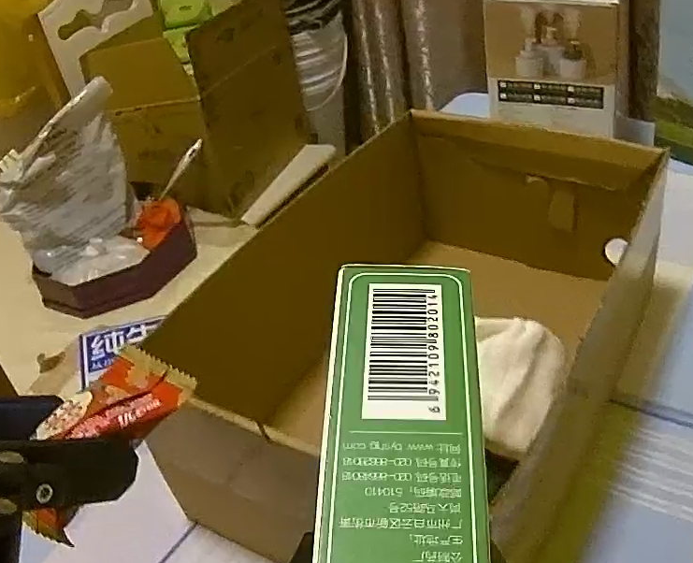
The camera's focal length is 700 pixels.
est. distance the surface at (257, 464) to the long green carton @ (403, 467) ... 8.6 inches.
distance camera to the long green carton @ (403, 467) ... 4.4 inches.
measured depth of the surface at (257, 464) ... 12.5 inches.
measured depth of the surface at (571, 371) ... 11.7 inches.
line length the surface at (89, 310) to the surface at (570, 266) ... 33.3 inches.
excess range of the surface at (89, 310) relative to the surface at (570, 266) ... 22.6 inches.
